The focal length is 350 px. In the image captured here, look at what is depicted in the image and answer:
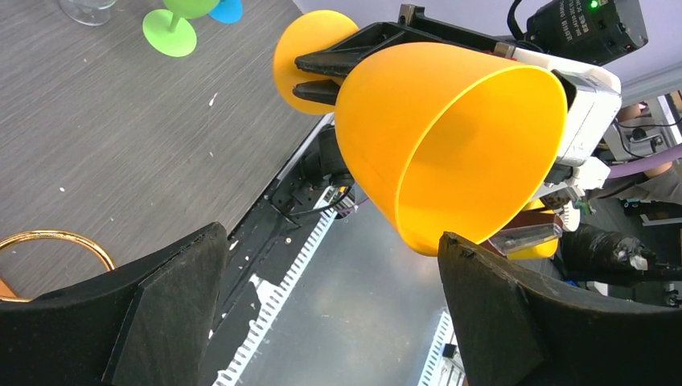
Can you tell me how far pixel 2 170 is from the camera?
38.3 cm

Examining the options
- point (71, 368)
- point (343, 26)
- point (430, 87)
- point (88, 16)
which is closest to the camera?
point (71, 368)

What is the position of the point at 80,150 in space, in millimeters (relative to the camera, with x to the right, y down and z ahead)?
(-326, -54, 429)

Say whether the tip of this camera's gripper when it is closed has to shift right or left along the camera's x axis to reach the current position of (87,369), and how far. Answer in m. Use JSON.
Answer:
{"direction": "left", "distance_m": 0.047}

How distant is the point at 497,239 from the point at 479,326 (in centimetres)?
76.1

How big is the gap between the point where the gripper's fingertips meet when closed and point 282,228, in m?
0.43

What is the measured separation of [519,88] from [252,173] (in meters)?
0.47

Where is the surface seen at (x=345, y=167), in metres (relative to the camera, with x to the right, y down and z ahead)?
(0.006, -0.037, 0.493)

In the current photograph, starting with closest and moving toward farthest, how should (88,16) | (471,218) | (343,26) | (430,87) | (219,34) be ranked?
(430,87), (471,218), (343,26), (88,16), (219,34)

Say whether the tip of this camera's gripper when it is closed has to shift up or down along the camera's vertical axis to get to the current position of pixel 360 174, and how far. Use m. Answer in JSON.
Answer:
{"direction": "up", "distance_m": 0.026}

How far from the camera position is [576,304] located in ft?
0.22

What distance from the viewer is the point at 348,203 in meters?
0.66

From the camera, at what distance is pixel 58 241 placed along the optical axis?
39.9 cm

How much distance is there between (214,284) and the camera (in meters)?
0.14

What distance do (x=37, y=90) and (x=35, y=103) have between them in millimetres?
17

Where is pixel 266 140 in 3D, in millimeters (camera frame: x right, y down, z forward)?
(-126, -90, 586)

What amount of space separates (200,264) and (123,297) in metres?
0.04

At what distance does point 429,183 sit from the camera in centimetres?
17.9

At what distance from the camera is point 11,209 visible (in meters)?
0.38

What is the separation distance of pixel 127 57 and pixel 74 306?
530 millimetres

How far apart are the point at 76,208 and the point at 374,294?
482mm

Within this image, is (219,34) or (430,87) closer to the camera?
(430,87)

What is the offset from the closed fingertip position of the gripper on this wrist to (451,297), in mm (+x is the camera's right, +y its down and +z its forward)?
(45, 21, -18)

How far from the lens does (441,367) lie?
28.21 inches

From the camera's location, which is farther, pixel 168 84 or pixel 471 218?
pixel 168 84

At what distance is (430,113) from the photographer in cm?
10.9

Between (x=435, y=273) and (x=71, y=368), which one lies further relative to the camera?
(x=435, y=273)
